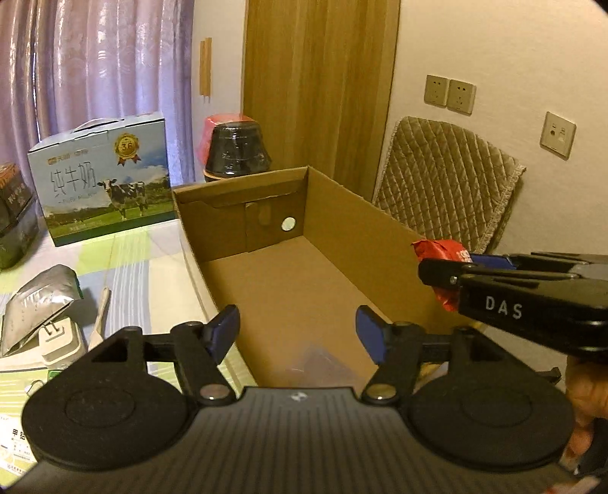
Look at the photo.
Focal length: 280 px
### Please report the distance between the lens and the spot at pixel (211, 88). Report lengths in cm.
83.0 cm

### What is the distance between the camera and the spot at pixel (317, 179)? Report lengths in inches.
15.9 in

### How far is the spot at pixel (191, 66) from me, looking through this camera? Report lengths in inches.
42.4 in

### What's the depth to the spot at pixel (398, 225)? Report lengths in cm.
29.3 cm

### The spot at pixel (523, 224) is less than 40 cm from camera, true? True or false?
false

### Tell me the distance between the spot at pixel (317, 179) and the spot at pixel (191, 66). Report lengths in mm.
1126 mm

